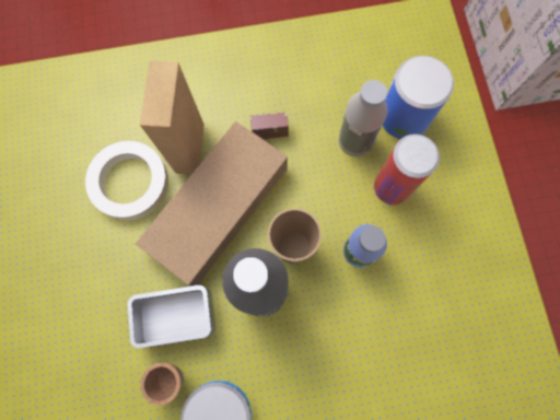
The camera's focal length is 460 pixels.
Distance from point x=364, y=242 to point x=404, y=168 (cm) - 9.6 centimetres
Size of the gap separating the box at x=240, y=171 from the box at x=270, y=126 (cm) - 0.6 centimetres
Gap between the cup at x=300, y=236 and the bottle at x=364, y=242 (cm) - 4.0 centimetres
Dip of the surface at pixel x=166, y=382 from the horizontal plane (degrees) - 1°
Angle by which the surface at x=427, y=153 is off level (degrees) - 0°
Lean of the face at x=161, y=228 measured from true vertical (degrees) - 90°
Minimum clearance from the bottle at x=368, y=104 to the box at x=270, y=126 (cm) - 7.3 centimetres
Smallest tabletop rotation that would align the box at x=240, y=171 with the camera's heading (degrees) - 40°
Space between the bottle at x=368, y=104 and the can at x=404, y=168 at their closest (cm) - 3.6 centimetres
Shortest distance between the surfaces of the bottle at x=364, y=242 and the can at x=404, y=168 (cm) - 5.4 centimetres
